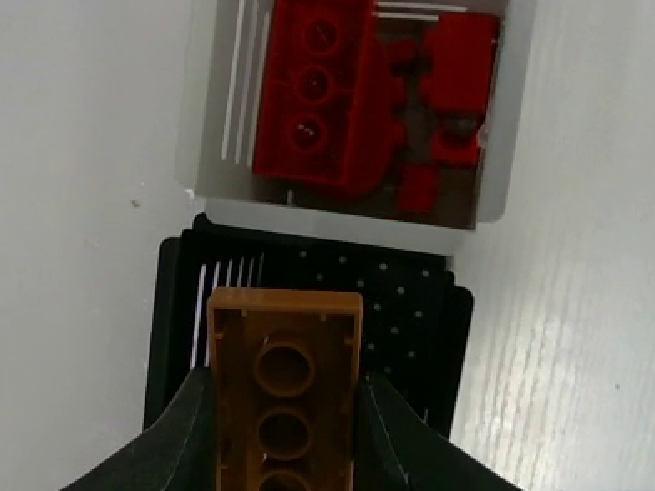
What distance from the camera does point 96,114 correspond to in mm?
290

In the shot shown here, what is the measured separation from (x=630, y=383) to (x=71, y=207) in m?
0.249

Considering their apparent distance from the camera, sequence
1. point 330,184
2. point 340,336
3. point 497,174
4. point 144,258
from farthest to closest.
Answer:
1. point 144,258
2. point 330,184
3. point 497,174
4. point 340,336

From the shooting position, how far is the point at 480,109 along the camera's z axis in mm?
234

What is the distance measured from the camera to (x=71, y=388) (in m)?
0.300

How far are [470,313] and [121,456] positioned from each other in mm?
100

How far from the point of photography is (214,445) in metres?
0.097

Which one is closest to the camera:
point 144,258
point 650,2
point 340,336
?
point 340,336

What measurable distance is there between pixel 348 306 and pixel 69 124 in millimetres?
213

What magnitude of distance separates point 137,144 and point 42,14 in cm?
7.3

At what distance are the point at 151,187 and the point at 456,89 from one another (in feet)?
0.445

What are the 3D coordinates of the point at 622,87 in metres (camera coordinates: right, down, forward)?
(0.111, -0.059, 0.255)

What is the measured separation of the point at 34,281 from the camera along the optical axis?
0.300 meters

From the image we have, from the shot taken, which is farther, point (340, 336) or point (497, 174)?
point (497, 174)

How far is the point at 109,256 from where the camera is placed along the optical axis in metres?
0.292

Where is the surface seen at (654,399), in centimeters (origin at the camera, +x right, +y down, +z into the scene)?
(12.8, 6.1, 25.8)

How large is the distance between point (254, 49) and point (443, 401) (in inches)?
4.76

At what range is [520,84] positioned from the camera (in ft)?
0.534

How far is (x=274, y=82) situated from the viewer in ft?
0.724

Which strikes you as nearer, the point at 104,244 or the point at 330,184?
the point at 330,184

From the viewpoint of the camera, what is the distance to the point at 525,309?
265mm

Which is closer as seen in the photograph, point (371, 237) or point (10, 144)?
point (371, 237)

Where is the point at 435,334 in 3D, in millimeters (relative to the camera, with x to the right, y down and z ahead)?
(28, 23, 170)
